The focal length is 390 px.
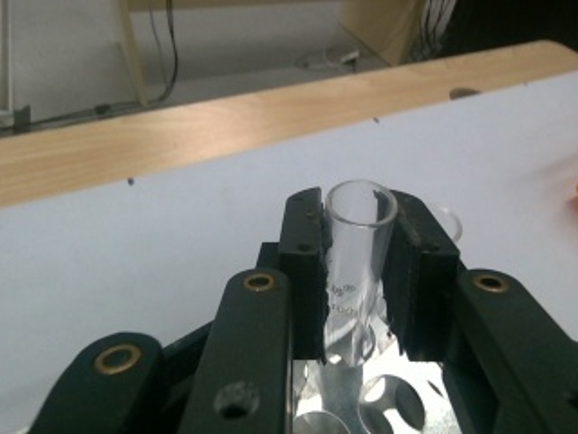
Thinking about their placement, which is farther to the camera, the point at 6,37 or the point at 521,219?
the point at 6,37

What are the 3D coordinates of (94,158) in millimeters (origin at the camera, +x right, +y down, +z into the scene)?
(-147, -45, 305)

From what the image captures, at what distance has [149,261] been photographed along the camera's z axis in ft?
0.724

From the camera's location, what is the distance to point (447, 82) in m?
0.433

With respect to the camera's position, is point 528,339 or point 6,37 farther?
point 6,37

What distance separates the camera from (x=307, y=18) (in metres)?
2.165

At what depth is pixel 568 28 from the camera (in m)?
1.082

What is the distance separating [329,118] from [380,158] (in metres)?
0.087

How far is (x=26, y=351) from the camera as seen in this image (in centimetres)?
18.4

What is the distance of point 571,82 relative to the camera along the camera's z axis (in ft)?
1.357

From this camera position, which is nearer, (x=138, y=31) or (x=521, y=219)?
(x=521, y=219)

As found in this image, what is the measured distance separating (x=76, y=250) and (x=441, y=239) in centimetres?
20.6

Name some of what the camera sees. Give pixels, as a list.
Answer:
- clear open-topped glass test tube (358, 237)

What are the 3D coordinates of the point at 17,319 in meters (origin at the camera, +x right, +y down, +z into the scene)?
(-0.130, 0.049, 0.194)

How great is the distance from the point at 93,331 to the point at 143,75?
1.589m

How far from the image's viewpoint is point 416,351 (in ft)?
0.269

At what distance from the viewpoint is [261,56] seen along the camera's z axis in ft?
5.961

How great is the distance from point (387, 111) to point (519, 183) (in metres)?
0.144
